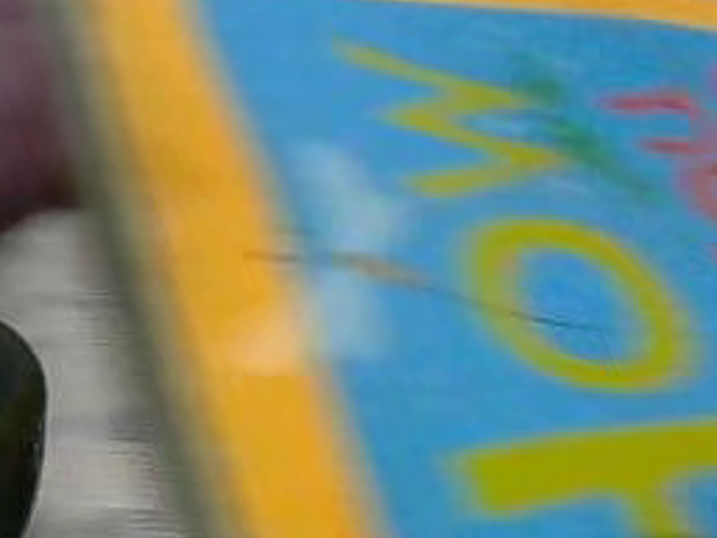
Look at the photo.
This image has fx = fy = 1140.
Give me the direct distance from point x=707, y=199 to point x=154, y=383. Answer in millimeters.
85mm

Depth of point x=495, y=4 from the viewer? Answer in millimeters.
183mm

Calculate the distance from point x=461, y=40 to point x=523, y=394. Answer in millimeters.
70mm

